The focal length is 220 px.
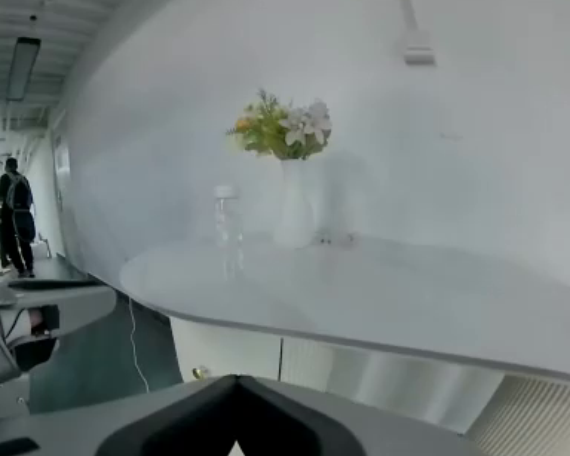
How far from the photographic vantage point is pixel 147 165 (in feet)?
3.82

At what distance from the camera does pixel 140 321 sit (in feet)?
4.22

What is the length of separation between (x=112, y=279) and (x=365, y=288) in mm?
2166

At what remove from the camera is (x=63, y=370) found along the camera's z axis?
2.378 ft

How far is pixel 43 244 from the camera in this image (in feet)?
8.58

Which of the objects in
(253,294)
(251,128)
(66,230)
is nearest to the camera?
(253,294)

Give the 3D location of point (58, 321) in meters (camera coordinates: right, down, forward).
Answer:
(-0.156, 0.060, 0.099)

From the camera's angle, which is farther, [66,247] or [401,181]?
[66,247]

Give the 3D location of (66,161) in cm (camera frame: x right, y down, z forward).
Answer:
(-246.8, -91.6, 188.0)

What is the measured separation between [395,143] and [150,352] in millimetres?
1506

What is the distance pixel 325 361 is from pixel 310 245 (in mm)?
269

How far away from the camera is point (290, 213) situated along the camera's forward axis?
0.52 meters

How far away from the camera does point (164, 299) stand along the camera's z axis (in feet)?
0.85

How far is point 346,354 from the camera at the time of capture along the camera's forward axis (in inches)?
30.13

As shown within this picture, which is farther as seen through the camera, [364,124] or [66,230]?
[66,230]

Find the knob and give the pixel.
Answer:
(199, 372)

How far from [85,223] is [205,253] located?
224.2cm

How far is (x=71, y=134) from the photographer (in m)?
1.72
